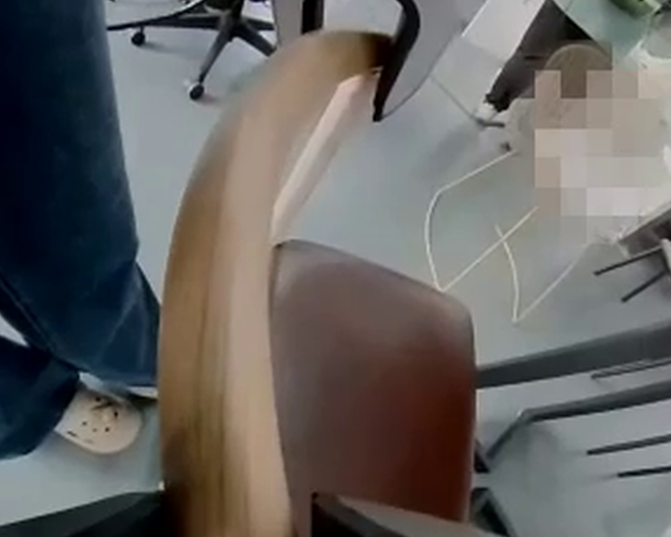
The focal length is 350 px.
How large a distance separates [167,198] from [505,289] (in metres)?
1.208

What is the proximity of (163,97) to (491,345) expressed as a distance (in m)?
1.343

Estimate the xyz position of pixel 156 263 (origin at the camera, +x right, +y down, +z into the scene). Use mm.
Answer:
(-426, -20, 775)

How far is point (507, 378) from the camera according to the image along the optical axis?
730 mm

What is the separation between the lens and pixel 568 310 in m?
1.514

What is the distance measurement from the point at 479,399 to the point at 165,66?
1504mm

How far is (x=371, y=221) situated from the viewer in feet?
3.845

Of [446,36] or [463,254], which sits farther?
[463,254]

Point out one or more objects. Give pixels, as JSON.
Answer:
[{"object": "backrest", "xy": [231, 420]}]

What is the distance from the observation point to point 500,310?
1.272m

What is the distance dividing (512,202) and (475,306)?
2.360 feet

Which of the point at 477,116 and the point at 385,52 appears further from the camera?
the point at 477,116

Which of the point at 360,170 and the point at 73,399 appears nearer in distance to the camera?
the point at 73,399

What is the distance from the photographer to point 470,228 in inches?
55.16

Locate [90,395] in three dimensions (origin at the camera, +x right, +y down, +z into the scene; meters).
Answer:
(-0.433, 0.223, 0.503)

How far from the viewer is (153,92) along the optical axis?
1004mm

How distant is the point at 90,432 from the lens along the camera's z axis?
19.22 inches

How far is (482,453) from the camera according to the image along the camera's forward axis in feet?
2.921
